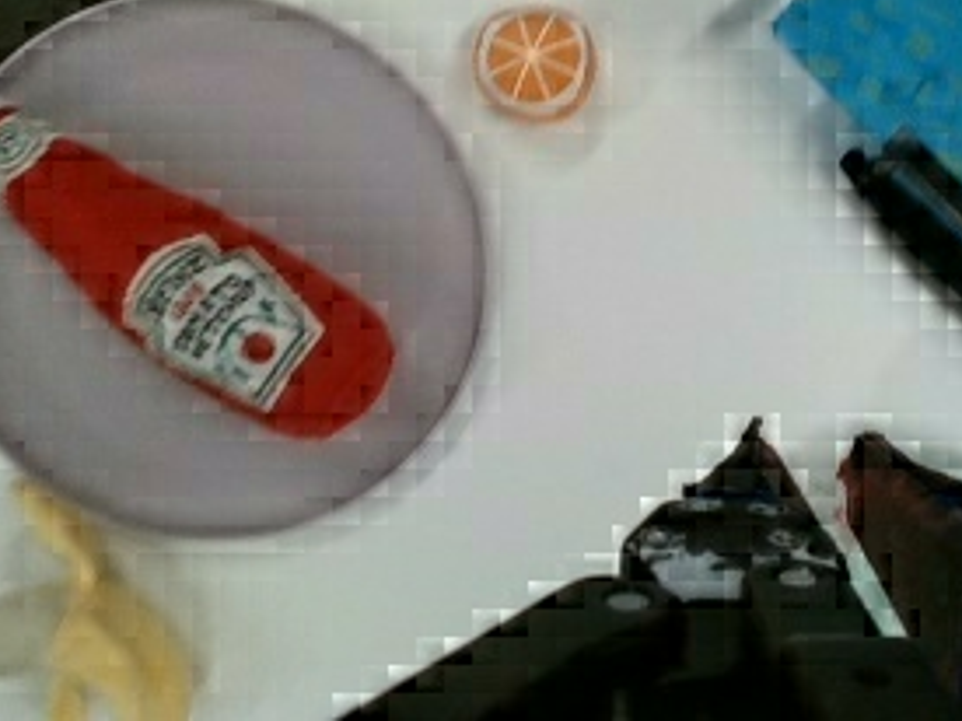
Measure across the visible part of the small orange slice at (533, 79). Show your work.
Physical size ≈ 5.3 cm
Edge pixels: (533, 8), (533, 120)
Size in pixels = 120 − 8 = 112 px
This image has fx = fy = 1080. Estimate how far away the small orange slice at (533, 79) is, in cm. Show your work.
Distance from the camera = focal length × physical size ÷ size in pixels = 1080 × 5.3 ÷ 112 = 51.1 cm
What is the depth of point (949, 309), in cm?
53.1
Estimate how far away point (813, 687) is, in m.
0.079
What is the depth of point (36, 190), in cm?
47.7
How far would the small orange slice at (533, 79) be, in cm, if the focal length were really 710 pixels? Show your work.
Distance from the camera = focal length × physical size ÷ size in pixels = 710 × 5.3 ÷ 112 = 33.6 cm
